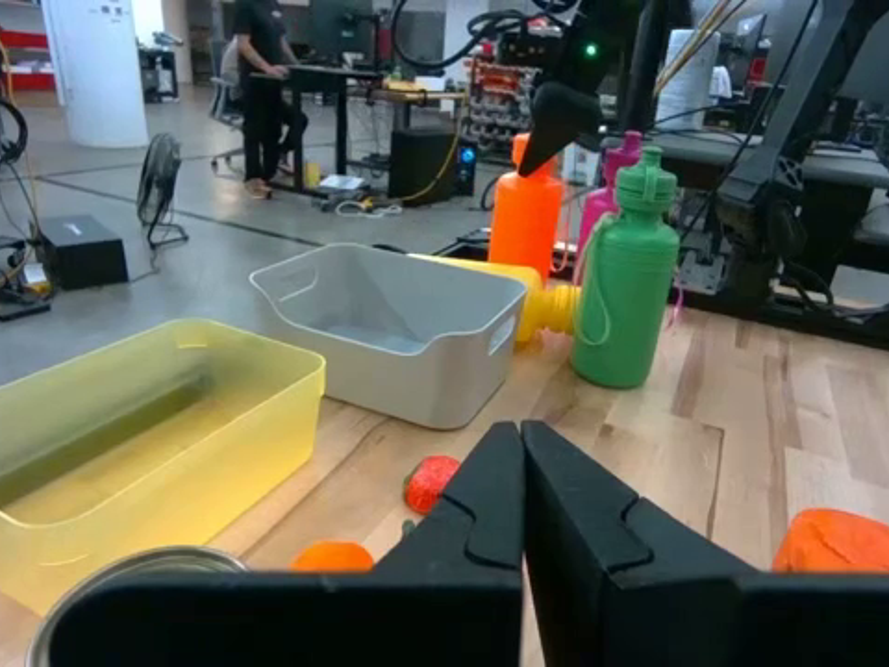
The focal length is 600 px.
**Along the approach direction, how far is the green plastic squeeze bottle past the fingertips?**
36.6 centimetres.

**lateral offset of the green plastic squeeze bottle from the gripper fingers?**
11.8 centimetres to the right.

**Need the vertical delta between the gripper's pointing axis and the shallow yellow translucent plastic bin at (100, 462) in gripper coordinates.**
13.8 centimetres down.

**Relative to my fingertips, how far to the side is the shallow yellow translucent plastic bin?**
23.3 centimetres to the left.

